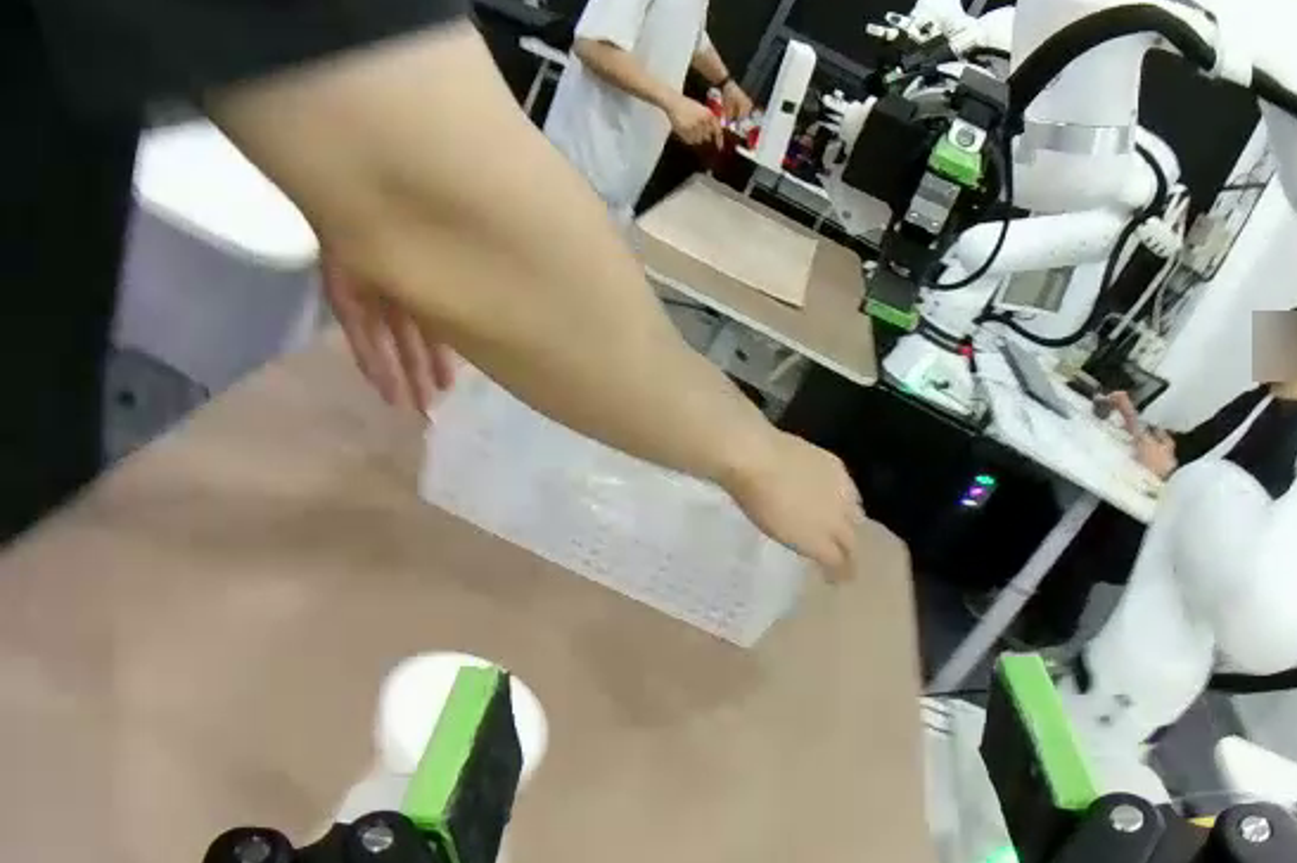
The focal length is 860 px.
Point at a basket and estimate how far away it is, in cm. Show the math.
Pixel: (655, 534)
Opposite edges: (432, 426), (794, 604)
Span in pixels = √((794 − 432)² + (604 − 426)²) = 403 px
Actual span ≈ 28.1 cm
Depth = focal length × actual span / span in pixels = 860 × 28.1 / 403 = 60.0 cm
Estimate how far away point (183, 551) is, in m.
0.44
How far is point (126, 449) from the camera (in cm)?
104.1
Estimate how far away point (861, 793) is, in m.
0.54
